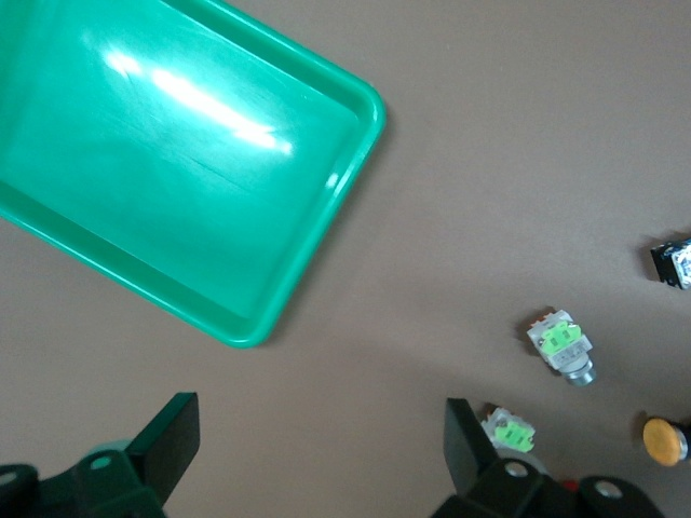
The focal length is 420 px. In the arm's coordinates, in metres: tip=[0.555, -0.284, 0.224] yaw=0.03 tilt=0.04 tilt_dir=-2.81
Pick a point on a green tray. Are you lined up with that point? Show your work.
Green tray: at (184, 148)
Spot straight below the gripper: (348, 306)
Gap right in the image ≈ -0.144 m
Gap up in the image ≈ 0.145 m
Image right, in the arm's axes = (cos(yaw), sin(yaw)) = (cos(0.03), sin(0.03)) = (1.000, 0.030)
Image up, in the arm's axes = (-sin(yaw), cos(yaw)) = (-0.030, 1.000)
Move = gap right × image right + gap up × image up = -0.144 × (1.000, 0.030) + 0.145 × (-0.030, 1.000) = (-0.148, 0.141) m
Target = tip + move = (0.555, -0.284) + (-0.148, 0.141) = (0.407, -0.143) m
Length of the move = √((-0.148)² + 0.141²) = 0.204 m
Lined up (within 0.02 m)? 0.204 ≥ 0.02, so no
